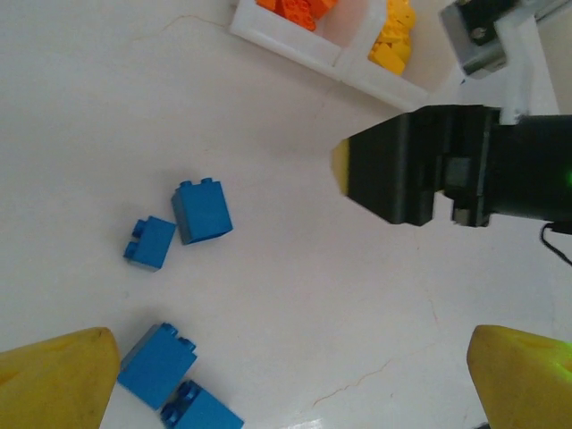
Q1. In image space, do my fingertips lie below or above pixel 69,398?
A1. above

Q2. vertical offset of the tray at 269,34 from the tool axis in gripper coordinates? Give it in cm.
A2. up by 8.1

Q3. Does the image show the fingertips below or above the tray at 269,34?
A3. below

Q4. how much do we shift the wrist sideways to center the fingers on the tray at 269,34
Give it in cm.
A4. left by 1.9

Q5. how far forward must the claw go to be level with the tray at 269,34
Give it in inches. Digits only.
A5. 11.1

